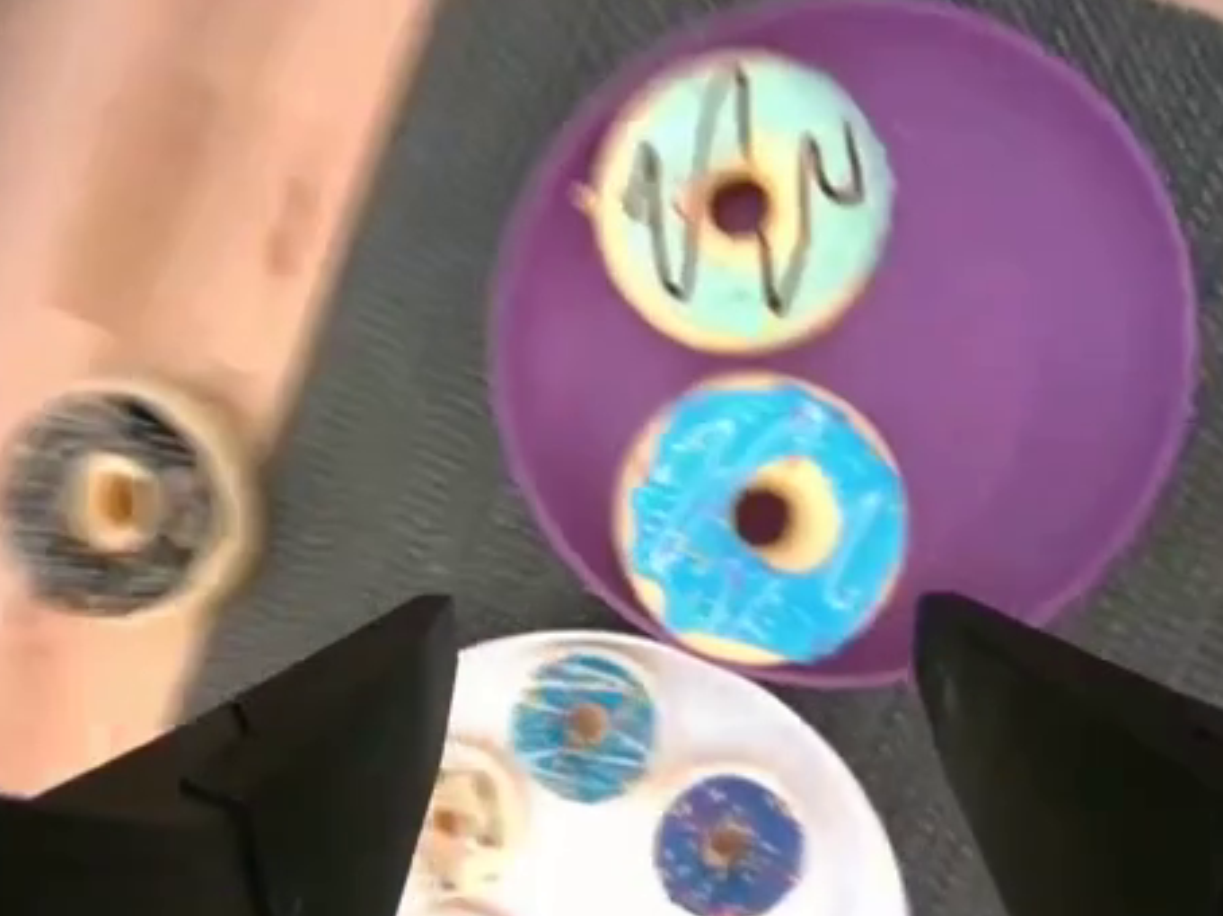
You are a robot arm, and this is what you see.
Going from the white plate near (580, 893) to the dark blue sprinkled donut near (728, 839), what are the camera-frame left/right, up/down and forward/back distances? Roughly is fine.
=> Right by 5 cm / up by 3 cm / back by 2 cm.
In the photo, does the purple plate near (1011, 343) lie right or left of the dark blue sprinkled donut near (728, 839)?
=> Right.
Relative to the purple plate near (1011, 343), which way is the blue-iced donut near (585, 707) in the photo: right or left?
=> Left.
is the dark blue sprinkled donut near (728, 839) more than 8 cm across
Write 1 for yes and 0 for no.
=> 0
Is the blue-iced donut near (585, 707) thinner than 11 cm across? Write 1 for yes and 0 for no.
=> 1
